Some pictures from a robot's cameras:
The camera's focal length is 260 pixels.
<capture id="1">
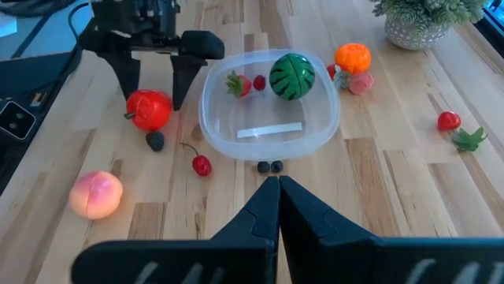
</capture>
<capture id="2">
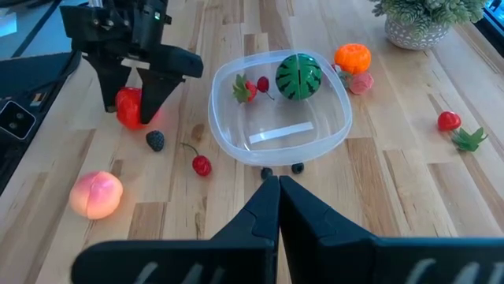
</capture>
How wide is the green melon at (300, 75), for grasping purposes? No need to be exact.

61 millimeters.

